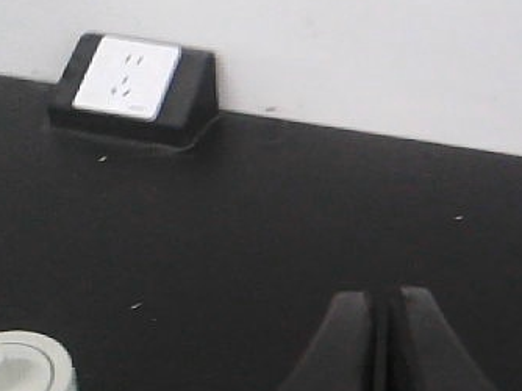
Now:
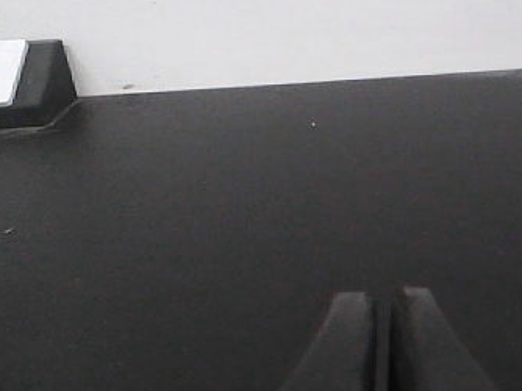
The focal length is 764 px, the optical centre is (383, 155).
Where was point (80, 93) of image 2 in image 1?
[222, 107]
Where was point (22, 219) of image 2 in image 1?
[150, 290]
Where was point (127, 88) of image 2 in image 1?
[270, 111]
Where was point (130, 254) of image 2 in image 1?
[254, 379]
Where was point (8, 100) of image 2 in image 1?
[152, 116]
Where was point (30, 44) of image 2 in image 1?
[183, 53]
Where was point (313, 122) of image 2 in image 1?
[460, 213]
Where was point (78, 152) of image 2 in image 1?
[214, 198]
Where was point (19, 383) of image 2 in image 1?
out of view
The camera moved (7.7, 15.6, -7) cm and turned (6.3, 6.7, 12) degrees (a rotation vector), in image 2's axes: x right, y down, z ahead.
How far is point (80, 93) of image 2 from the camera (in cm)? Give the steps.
Same point in image 1: (222, 107)
Lens distortion: small
Corrected for the turn = (222, 107) rotated by (-6.3, -6.7, -12) degrees = (128, 236)
Shift in y = 236 - 93 = 143 px
Pixels from centre = 236 - 155 = 81 px
Depth = (focal length * move down - pixels from centre * move ahead) / shift = (764 * 15.6 - 81 * (-7)) / 143 = (11918.4 - (-567)) / 143 = 12485.4 / 143 = 87.3 cm
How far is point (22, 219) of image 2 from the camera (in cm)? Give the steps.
Same point in image 1: (150, 290)
Lens distortion: small
Corrected for the turn = (150, 290) rotated by (-6.3, -6.7, -12) degrees = (86, 445)
Shift in y = 445 - 219 = 226 px
Pixels from centre = 445 - 155 = 290 px
Depth = (focal length * move down - pixels from centre * move ahead) / shift = (764 * 15.6 - 290 * (-7)) / 226 = (11918.4 - (-2030)) / 226 = 13948.4 / 226 = 61.7 cm
